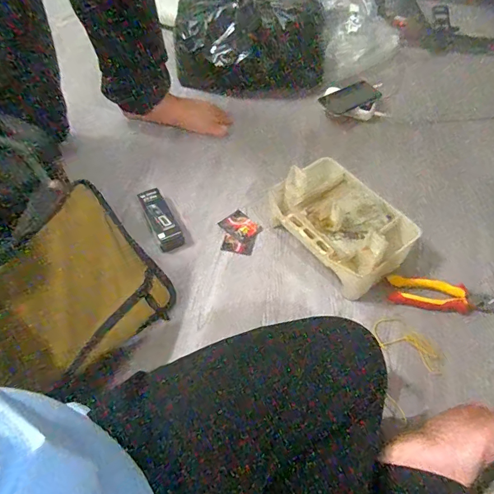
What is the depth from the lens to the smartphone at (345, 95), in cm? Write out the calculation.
Opposite edges: (318, 101), (380, 92)
Actual span across the line of sight ≈ 15.4 cm
Apparent span = sqrt((380 - 318)^2 + (101 - 92)^2) = 63 px
Focal length ≈ 400 px
Distance from the camera = focal length * actual span / apparent span = 400 * 15.4 / 63 = 97.8 cm
